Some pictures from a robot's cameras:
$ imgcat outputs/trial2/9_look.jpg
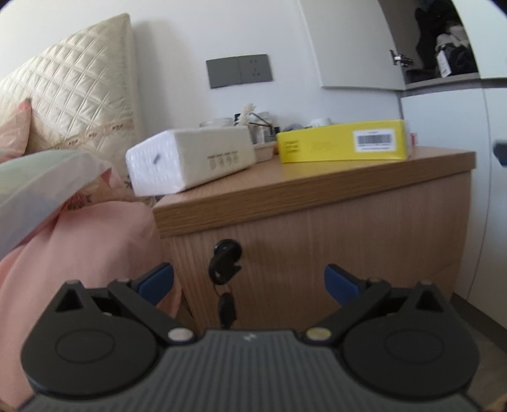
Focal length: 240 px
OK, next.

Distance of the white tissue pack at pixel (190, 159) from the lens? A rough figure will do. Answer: I'd say 0.21 m.
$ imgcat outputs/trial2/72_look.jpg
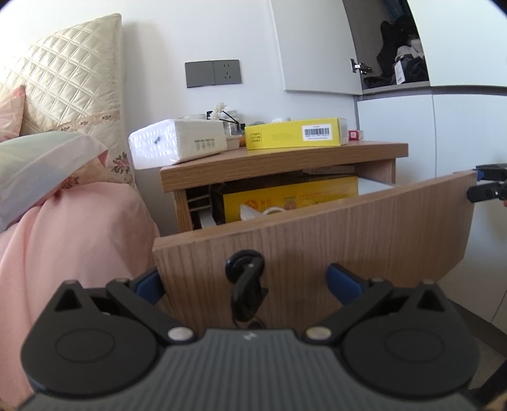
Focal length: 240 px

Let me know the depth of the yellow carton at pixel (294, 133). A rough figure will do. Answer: Its depth is about 0.33 m.
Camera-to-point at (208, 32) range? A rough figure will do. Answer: Around 0.58 m.
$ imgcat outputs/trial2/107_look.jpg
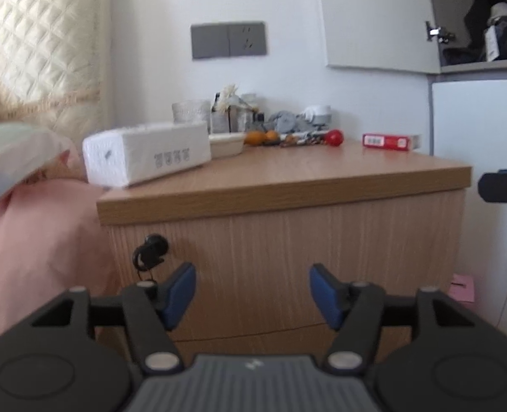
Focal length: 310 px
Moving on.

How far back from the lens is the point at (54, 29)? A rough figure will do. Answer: I'd estimate 0.46 m.
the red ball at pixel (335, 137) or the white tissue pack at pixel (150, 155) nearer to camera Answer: That would be the white tissue pack.
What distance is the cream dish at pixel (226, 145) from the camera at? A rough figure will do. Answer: 0.46 m.
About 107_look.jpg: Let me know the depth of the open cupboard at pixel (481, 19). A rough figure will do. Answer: The open cupboard at pixel (481, 19) sits about 0.61 m away.
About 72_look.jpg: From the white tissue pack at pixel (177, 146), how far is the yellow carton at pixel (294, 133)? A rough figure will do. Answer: That's roughly 0.17 m.
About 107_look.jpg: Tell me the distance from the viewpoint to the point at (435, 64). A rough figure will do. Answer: About 0.69 m from the camera.
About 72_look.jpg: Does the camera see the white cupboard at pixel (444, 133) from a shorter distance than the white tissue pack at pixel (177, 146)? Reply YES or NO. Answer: NO.
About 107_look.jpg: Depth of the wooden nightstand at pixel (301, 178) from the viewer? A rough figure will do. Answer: Estimated at 0.28 m.
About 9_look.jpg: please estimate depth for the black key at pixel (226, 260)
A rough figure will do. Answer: Looks like 0.17 m.
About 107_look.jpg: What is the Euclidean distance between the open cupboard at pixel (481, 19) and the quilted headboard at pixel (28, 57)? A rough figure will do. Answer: 1.18 m or so.
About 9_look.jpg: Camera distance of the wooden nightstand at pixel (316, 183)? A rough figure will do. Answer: Roughly 0.18 m from the viewpoint.
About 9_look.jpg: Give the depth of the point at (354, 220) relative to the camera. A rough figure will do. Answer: 0.20 m from the camera.
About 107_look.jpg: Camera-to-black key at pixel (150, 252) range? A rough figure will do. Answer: I'd say 0.26 m.
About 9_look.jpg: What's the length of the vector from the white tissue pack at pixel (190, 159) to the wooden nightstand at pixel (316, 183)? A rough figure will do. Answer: About 0.11 m apart.
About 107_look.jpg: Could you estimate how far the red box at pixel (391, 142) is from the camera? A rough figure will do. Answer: Approximately 0.44 m.
